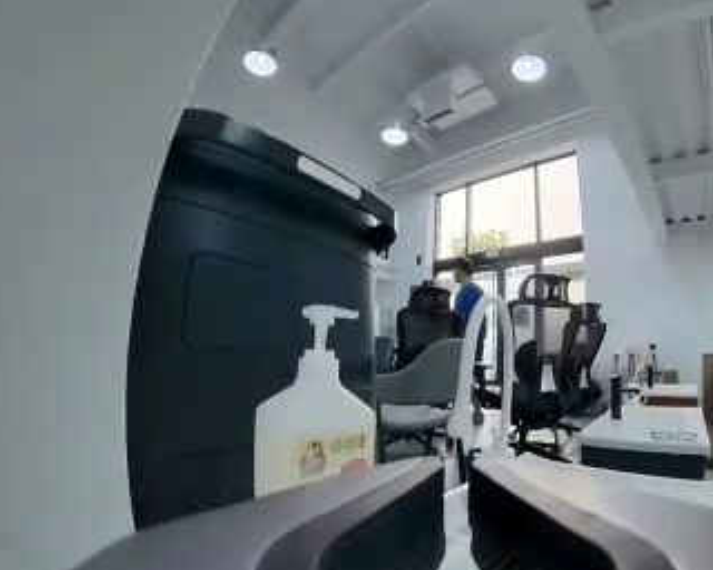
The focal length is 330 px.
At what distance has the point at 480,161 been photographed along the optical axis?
551.7 cm

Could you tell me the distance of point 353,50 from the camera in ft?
15.174

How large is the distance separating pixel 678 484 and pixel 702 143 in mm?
3149

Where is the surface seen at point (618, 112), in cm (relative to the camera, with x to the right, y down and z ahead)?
(163.1, -118.5, 162.6)

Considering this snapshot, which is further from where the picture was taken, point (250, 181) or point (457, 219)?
point (457, 219)

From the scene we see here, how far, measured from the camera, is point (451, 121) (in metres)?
5.412

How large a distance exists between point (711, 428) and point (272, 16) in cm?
788.6

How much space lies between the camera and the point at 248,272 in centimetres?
48.3

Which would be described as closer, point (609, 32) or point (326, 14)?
point (609, 32)

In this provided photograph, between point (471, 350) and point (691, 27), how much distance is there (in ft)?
7.754

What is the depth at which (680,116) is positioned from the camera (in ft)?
5.399

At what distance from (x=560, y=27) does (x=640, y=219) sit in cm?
369.1

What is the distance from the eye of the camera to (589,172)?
417.3 cm

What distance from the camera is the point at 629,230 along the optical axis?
360.2 centimetres

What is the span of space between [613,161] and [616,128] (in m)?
2.993

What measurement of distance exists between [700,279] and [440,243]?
4482 millimetres

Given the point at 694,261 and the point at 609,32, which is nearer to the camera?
the point at 609,32

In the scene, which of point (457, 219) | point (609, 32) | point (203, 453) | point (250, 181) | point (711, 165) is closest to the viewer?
point (203, 453)

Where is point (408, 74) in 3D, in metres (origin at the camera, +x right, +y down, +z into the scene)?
(0.680, -3.367, 4.878)

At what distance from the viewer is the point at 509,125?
4796mm

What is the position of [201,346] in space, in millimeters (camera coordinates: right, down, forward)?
(-197, 75, 425)

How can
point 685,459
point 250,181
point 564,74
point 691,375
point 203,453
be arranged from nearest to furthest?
point 203,453 < point 250,181 < point 685,459 < point 691,375 < point 564,74

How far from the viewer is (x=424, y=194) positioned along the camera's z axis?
6510 mm
